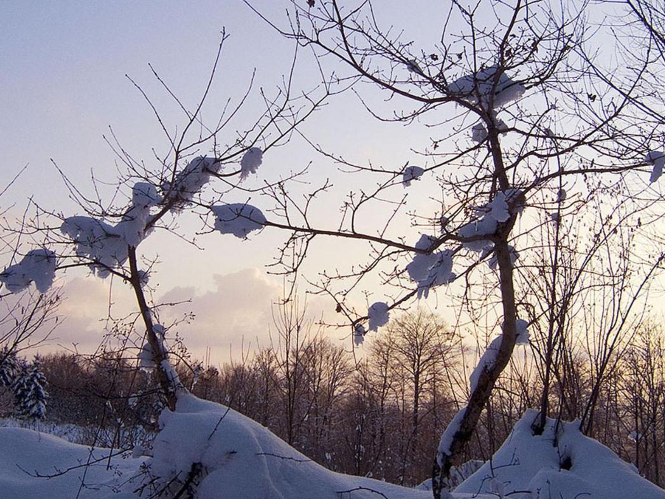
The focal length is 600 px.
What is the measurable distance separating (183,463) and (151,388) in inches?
58.6

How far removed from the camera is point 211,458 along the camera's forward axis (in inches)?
146

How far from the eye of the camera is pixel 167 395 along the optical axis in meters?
4.46

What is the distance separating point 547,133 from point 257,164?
6.76 ft

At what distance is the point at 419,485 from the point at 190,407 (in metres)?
2.99

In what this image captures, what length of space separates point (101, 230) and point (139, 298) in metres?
0.58

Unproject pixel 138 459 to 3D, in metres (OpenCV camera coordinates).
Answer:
(-1.97, 2.13, 6.14)

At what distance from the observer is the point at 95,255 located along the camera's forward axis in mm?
4537

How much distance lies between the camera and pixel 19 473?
18.6ft

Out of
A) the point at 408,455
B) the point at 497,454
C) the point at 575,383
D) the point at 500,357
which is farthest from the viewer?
the point at 408,455

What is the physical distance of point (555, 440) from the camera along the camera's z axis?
5.03 meters

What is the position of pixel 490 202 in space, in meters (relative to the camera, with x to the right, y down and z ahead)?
(1.05, -0.31, 4.00)

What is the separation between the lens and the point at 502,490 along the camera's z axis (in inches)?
160

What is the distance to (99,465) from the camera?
569 centimetres

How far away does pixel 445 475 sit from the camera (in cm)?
367

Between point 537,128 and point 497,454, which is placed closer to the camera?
point 537,128

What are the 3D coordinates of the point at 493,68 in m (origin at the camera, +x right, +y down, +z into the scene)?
(1.08, -1.21, 4.02)

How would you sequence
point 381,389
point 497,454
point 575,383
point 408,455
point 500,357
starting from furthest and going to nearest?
point 381,389 > point 408,455 > point 575,383 > point 497,454 > point 500,357

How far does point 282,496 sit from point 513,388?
4.49 meters

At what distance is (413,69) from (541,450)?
323 cm

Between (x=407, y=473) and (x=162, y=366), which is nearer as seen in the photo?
(x=162, y=366)

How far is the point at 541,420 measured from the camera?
205 inches

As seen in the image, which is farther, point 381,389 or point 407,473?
point 381,389
